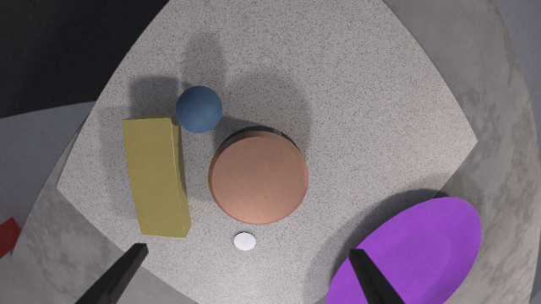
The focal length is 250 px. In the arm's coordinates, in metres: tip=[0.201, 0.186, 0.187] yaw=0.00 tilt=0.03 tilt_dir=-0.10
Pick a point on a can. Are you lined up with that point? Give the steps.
Can: at (258, 176)
Where the gripper would land: (251, 181)
Gap right in the image ≈ 0.006 m
Gap up in the image ≈ 0.004 m
Image right, in the arm's axes = (cos(yaw), sin(yaw)) = (cos(0.00), sin(0.00)) = (1.000, 0.000)
Image up, in the arm's axes = (-sin(yaw), cos(yaw)) = (0.000, 1.000)
Move = gap right × image right + gap up × image up = 0.006 × (1.000, 0.000) + 0.004 × (0.000, 1.000) = (0.006, 0.004) m
Goal = tip + move = (0.201, 0.186) + (0.006, 0.004) = (0.207, 0.190) m
Length of the move = √(0.006² + 0.004²) = 0.007 m
Lined up (within 0.02 m)? 0.007 < 0.02, so yes
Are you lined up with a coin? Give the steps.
Coin: at (244, 241)
Where the gripper would land: (251, 181)
Gap right in the image ≈ -0.009 m
Gap up in the image ≈ -0.083 m
Image right, in the arm's axes = (cos(yaw), sin(yaw)) = (cos(0.00), sin(0.00)) = (1.000, 0.000)
Image up, in the arm's axes = (-sin(yaw), cos(yaw)) = (0.000, 1.000)
Move = gap right × image right + gap up × image up = -0.009 × (1.000, 0.000) + (-0.083) × (0.000, 1.000) = (-0.009, -0.083) m
Goal = tip + move = (0.201, 0.186) + (-0.009, -0.083) = (0.192, 0.103) m
Length of the move = √((-0.009)² + (-0.083)²) = 0.083 m
Lined up (within 0.02 m)? 0.083 ≥ 0.02, so no
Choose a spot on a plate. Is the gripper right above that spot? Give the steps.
Plate: at (418, 253)
Where the gripper would land: (251, 181)
Gap right in the image ≈ 0.214 m
Gap up in the image ≈ -0.122 m
Image right, in the arm's axes = (cos(yaw), sin(yaw)) = (cos(0.00), sin(0.00)) = (1.000, 0.000)
Image up, in the arm's axes = (-sin(yaw), cos(yaw)) = (0.000, 1.000)
Move = gap right × image right + gap up × image up = 0.214 × (1.000, 0.000) + (-0.122) × (0.000, 1.000) = (0.214, -0.122) m
Goal = tip + move = (0.201, 0.186) + (0.214, -0.122) = (0.415, 0.064) m
Length of the move = √(0.214² + (-0.122)²) = 0.246 m
Lined up (within 0.02 m)? 0.246 ≥ 0.02, so no
